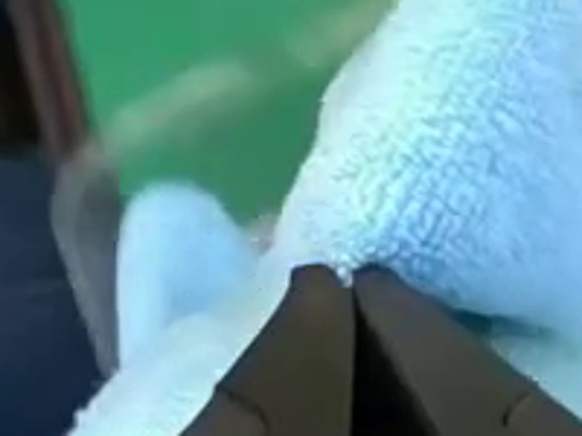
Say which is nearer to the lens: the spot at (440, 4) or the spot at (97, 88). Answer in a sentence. Depth-wise, of the spot at (440, 4) and the spot at (97, 88), the nearer is the spot at (440, 4).
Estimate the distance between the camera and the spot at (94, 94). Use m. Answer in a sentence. The camera's distance to the spot at (94, 94) comes out to 0.378 meters.
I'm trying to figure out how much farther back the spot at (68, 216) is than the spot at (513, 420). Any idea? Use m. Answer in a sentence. How much farther the spot at (68, 216) is than the spot at (513, 420) from the camera: 0.304 meters.
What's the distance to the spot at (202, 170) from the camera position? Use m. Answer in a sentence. The distance from the camera to the spot at (202, 170) is 0.365 meters.
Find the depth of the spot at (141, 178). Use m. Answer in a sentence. Seen from the camera, the spot at (141, 178) lies at a depth of 0.369 meters.
